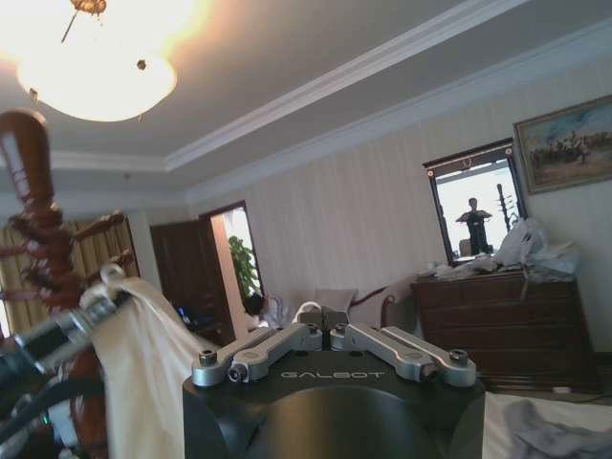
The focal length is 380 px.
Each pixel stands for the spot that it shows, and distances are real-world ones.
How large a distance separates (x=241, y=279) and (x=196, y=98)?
2814 millimetres

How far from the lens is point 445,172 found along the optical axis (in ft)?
10.907

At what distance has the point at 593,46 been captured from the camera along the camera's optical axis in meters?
2.696

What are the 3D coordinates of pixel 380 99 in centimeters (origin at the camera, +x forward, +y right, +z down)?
(325.9, 68.4, -115.9)

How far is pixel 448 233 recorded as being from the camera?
336.6 cm

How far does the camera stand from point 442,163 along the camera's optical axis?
131.32 inches

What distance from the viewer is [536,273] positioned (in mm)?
2612

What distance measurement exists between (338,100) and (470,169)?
4.217 ft

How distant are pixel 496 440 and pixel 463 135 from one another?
263.5 centimetres

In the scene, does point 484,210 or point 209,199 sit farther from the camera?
point 209,199

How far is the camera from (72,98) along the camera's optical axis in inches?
59.03

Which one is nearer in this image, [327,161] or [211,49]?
[211,49]

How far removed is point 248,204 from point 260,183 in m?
0.346

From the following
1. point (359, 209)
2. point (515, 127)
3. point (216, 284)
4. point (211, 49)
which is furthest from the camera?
point (216, 284)

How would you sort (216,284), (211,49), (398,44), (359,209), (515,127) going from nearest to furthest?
1. (211,49)
2. (398,44)
3. (515,127)
4. (359,209)
5. (216,284)

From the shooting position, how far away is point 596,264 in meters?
2.817

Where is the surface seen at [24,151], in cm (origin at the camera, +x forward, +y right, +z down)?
(70.3, -52.5, -15.4)

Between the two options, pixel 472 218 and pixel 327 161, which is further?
pixel 327 161

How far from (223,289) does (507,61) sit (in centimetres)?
421.6

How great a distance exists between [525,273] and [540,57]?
1.690 meters

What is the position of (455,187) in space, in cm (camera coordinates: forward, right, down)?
(329.4, 135.7, -39.6)

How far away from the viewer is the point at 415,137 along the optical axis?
3502mm

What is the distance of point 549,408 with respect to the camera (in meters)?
1.378
